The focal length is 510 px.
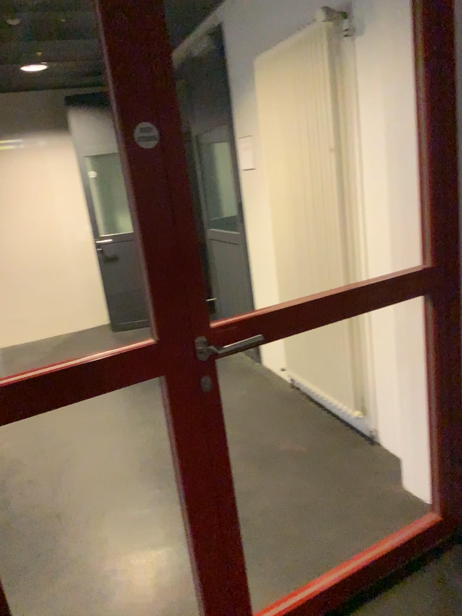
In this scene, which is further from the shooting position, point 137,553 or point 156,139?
point 137,553

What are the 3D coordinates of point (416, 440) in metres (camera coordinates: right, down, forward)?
(0.81, 0.60, 2.21)

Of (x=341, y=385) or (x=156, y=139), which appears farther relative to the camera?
(x=341, y=385)

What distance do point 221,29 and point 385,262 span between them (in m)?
2.29

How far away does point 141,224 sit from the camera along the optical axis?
123 centimetres

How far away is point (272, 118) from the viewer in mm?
2922

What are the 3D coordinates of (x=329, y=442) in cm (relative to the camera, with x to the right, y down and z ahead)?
(55, 77, 279)

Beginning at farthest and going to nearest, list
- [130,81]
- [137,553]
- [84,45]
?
[84,45] → [137,553] → [130,81]

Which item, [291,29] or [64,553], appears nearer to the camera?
[64,553]

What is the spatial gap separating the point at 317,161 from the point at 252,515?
1.71 m

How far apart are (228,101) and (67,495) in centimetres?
269

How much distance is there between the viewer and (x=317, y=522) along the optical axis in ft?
7.20

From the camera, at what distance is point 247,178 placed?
3576 millimetres

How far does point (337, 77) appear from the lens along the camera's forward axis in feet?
7.68

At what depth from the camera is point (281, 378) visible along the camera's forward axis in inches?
144

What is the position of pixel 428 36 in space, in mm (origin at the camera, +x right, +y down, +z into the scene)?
(653, -872, 1680)

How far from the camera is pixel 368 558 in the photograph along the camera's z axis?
1.85m

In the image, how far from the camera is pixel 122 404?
3721mm

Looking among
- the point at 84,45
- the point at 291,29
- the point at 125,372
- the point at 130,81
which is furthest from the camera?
the point at 84,45

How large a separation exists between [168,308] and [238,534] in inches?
41.8

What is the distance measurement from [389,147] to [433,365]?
0.85 metres

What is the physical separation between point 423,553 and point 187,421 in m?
1.15

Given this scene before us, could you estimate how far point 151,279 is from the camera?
4.17 ft
